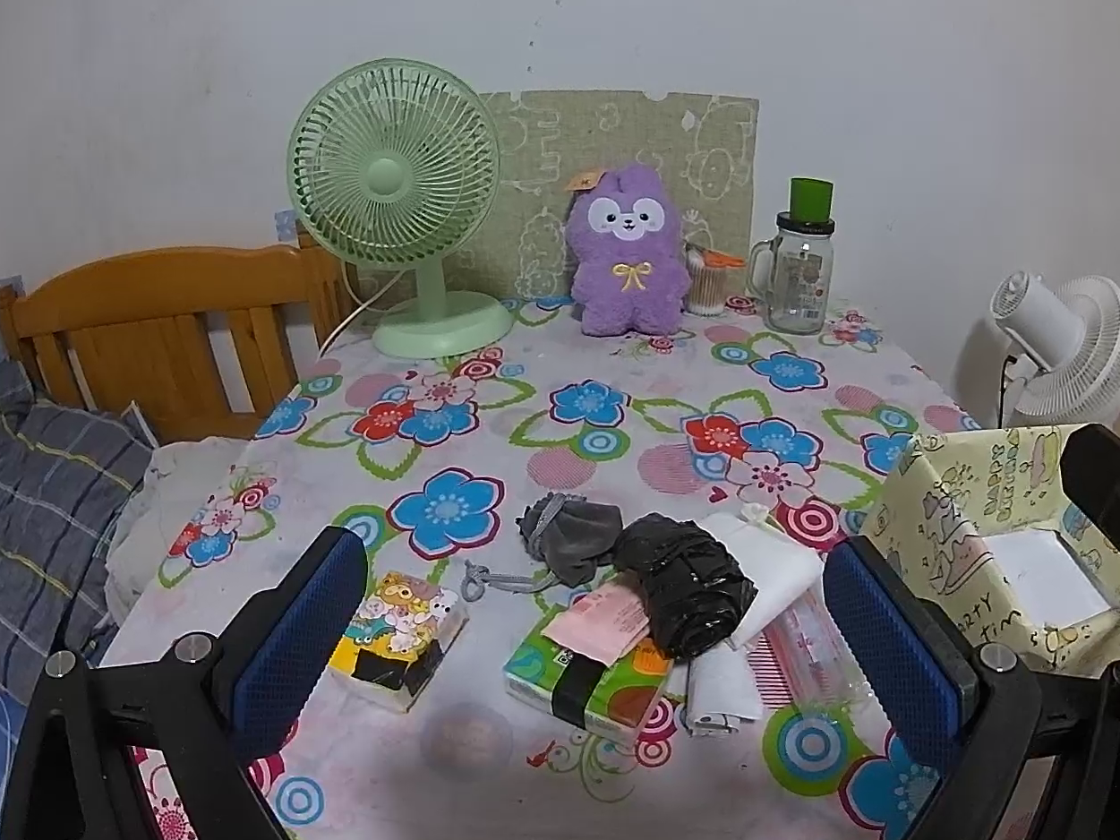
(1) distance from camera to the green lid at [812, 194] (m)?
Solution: It's about 0.579 m away.
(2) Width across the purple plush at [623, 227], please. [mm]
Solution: It measures about 125 mm.
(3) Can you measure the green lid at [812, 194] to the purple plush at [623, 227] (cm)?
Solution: The distance is about 22.7 cm.
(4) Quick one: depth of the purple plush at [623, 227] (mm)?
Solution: It's roughly 631 mm from the lens.
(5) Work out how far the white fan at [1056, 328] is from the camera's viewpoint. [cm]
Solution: About 61.0 cm from the camera.
